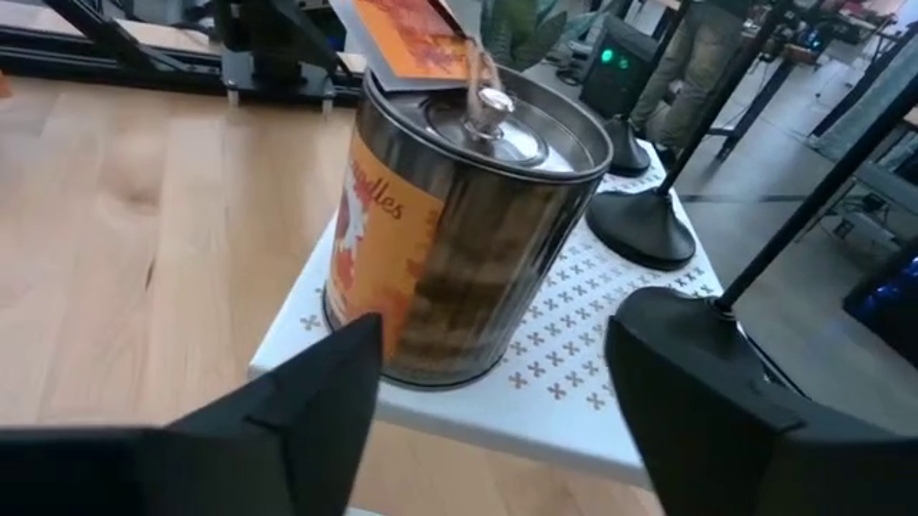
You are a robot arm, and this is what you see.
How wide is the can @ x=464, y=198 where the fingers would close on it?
Something like 0.067m.
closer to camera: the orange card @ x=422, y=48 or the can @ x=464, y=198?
The can is closest.
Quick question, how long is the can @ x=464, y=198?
About 0.098m, I think.
